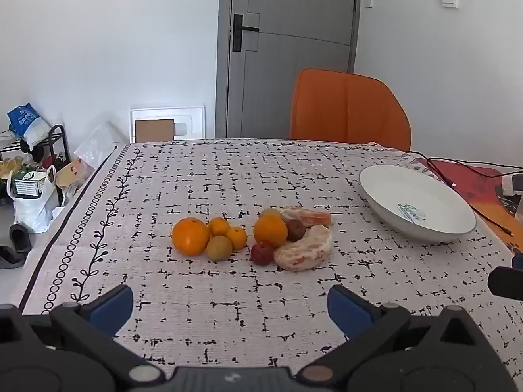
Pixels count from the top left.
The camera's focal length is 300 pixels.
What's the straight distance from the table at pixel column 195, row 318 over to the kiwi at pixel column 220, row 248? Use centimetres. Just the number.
8.2

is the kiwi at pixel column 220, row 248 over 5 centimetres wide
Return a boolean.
False

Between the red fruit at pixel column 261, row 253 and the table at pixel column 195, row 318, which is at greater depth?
red fruit

